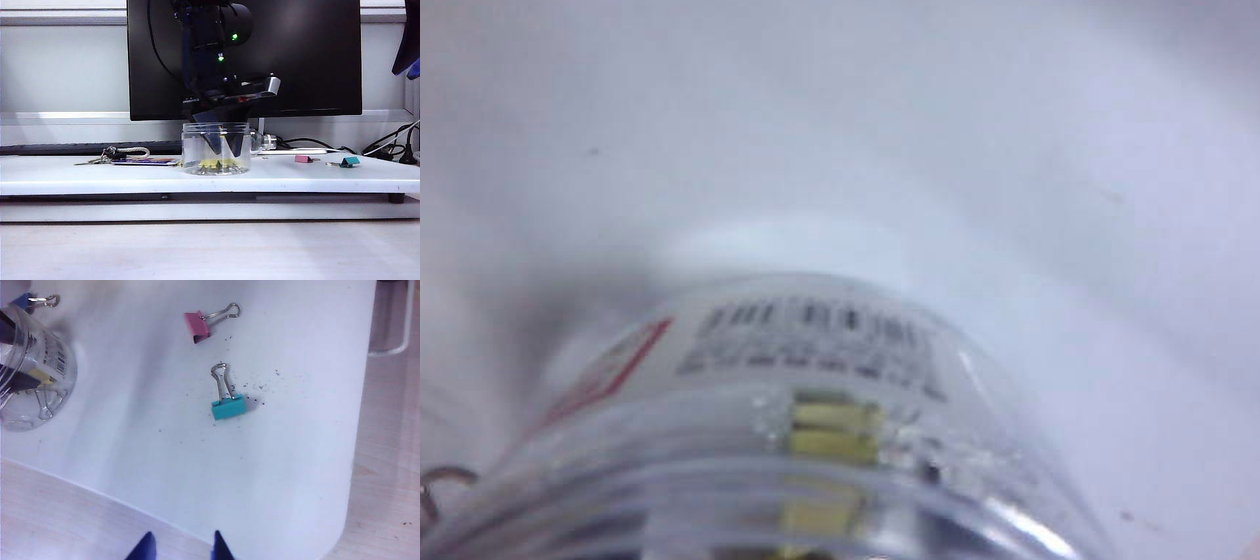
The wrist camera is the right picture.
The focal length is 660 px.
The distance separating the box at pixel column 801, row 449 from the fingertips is 2.1 cm.
